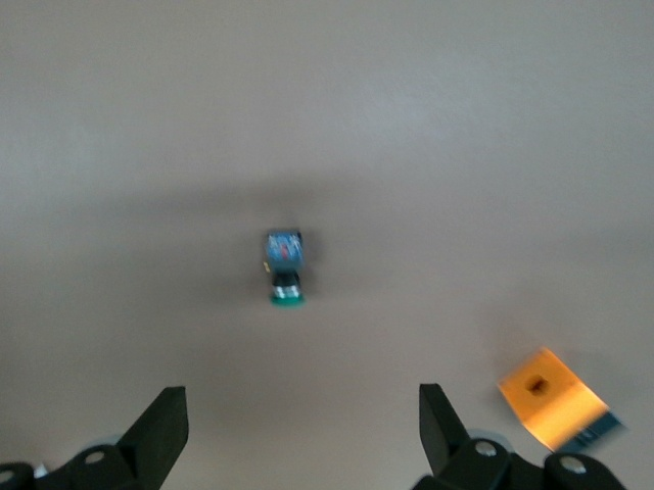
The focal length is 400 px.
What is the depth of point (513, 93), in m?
0.382
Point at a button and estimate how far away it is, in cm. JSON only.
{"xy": [284, 267], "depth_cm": 41.1}
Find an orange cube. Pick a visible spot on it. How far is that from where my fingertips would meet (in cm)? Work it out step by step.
Where the fingertips would meet: pixel (303, 390), depth: about 16.4 cm
Orange cube: pixel (557, 399), depth: about 38.6 cm
Forward = object depth - fingertip depth = 38.6 - 16.4 = 22.2 cm
Right of the fingertips: about 23.5 cm
Down from the fingertips: about 9.1 cm
Total distance = sqrt(forward^2 + right^2 + down^2) = sqrt(22.2^2 + 23.5^2 + 9.1^2) = 33.6 cm
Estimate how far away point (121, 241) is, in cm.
43.8
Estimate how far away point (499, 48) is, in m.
0.373
